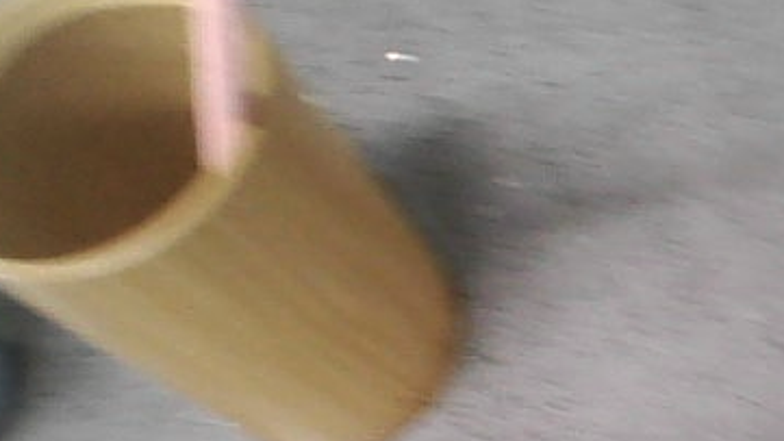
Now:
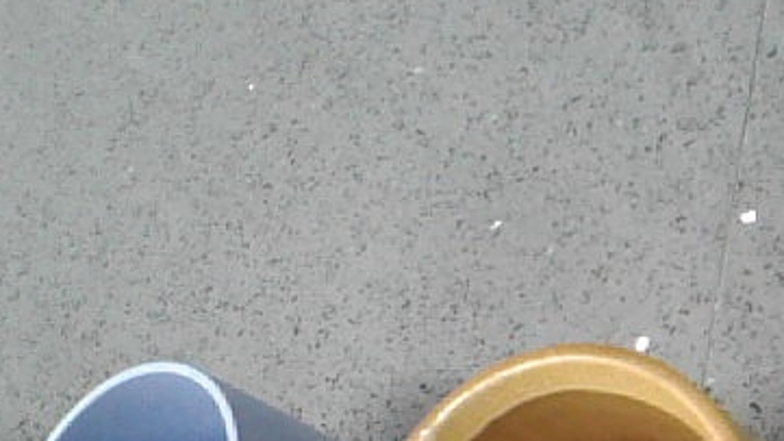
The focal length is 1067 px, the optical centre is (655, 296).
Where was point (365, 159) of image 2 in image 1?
out of view
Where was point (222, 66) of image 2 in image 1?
out of view
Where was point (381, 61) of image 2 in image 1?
out of view
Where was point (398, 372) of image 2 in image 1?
out of view
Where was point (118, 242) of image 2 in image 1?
out of view
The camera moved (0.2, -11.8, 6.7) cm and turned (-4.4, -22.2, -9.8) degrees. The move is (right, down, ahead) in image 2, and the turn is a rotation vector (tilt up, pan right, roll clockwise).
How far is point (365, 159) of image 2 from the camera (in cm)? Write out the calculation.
Match in image 1: out of view, so can't triangulate
Depth ≈ 44.7 cm
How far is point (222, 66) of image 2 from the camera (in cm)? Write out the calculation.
Match in image 1: out of view, so can't triangulate
Depth ≈ 51.7 cm
